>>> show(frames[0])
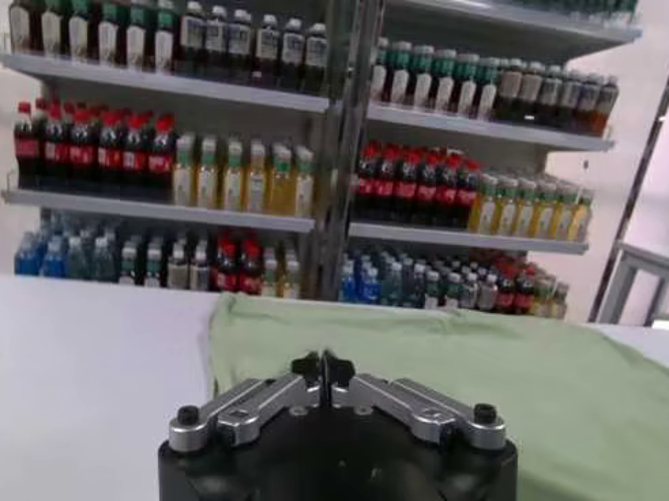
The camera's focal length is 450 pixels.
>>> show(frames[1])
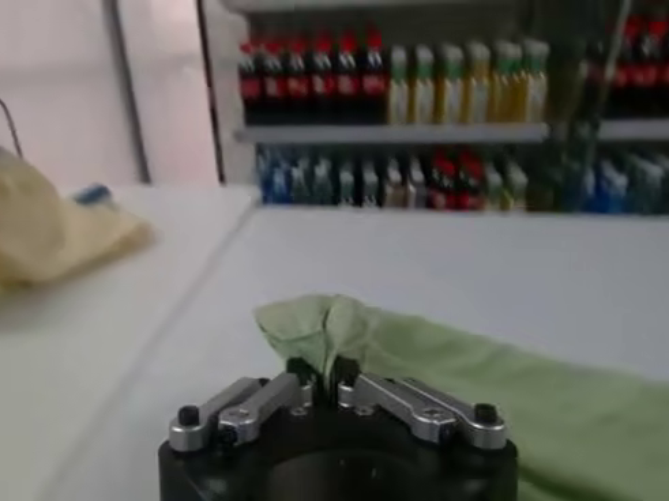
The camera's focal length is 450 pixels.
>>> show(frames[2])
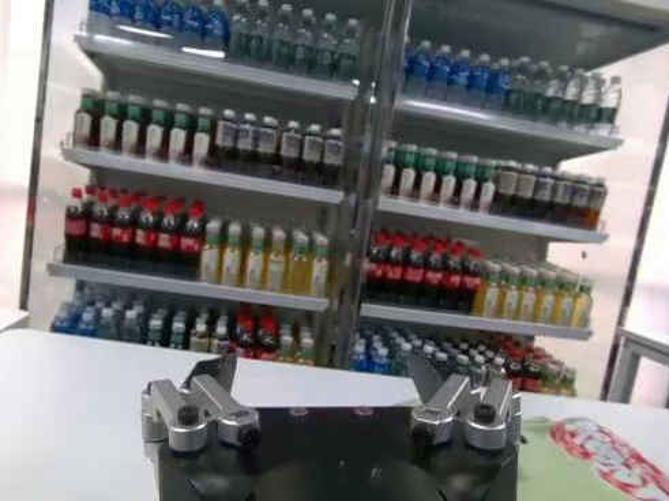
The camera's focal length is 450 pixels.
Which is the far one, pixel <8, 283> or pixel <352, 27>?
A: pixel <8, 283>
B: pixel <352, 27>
A: pixel <8, 283>

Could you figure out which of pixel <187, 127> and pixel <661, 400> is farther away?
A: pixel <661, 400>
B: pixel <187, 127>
A: pixel <661, 400>

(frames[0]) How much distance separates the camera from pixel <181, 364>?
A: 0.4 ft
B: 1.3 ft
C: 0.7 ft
B: 1.3 ft

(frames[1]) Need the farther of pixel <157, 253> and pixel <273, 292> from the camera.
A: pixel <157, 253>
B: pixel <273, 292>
A: pixel <157, 253>

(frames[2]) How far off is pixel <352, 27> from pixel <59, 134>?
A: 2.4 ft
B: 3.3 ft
B: 3.3 ft

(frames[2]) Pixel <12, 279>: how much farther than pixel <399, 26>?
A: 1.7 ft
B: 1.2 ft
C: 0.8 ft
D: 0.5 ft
A: 1.7 ft

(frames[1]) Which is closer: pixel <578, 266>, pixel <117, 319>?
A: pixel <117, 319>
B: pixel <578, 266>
A: pixel <117, 319>

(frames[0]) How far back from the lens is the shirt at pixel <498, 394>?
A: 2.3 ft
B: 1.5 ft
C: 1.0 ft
B: 1.5 ft

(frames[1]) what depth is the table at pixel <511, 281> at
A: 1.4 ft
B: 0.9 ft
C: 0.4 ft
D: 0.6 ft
A: 1.4 ft

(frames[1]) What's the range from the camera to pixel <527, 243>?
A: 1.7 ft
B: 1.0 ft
A: 1.7 ft

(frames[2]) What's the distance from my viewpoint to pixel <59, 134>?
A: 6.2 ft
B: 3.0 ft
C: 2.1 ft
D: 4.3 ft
D: 4.3 ft

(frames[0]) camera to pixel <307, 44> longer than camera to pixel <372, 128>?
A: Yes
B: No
B: No

